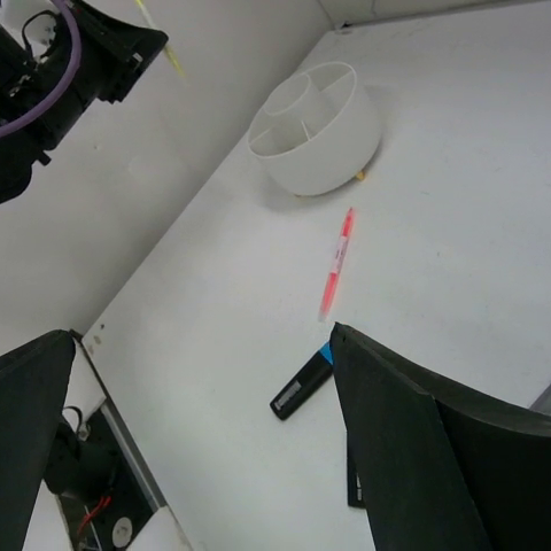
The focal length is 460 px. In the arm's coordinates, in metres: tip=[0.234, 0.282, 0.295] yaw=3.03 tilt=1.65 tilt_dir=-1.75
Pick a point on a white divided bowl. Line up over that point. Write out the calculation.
White divided bowl: at (315, 131)
Where the gripper would land: (459, 535)
Gap right in the picture ≈ 0.018 m, ignoring height (the point only appears left of the landing spot because of the viewpoint)
Gap up in the picture ≈ 0.394 m
Picture right, in the arm's axes = (cos(yaw), sin(yaw)) = (cos(3.03), sin(3.03)) = (-0.994, 0.111)
Picture up, in the arm's axes = (-sin(yaw), cos(yaw)) = (-0.111, -0.994)
Move = gap right · picture right + gap up · picture up = 0.018 · (-0.994, 0.111) + 0.394 · (-0.111, -0.994) = (-0.062, -0.390) m
New position = tip + move = (0.234, 0.282) + (-0.062, -0.390) = (0.172, -0.108) m
Length of the move = √((-0.062)² + (-0.390)²) = 0.395 m
Lined up to begin with (within 0.02 m)? 0.395 ≥ 0.02, so no
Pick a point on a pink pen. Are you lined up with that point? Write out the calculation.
Pink pen: at (333, 278)
Where the gripper would land: (459, 535)
Gap right in the picture ≈ -0.032 m
Gap up in the picture ≈ 0.254 m
Picture right, in the arm's axes = (cos(yaw), sin(yaw)) = (cos(3.03), sin(3.03)) = (-0.994, 0.111)
Picture up, in the arm's axes = (-sin(yaw), cos(yaw)) = (-0.111, -0.994)
Move = gap right · picture right + gap up · picture up = -0.032 · (-0.994, 0.111) + 0.254 · (-0.111, -0.994) = (0.004, -0.256) m
New position = tip + move = (0.234, 0.282) + (0.004, -0.256) = (0.238, 0.026) m
Length of the move = √(0.004² + (-0.256)²) = 0.256 m
Lined up (within 0.02 m)? 0.256 ≥ 0.02, so no
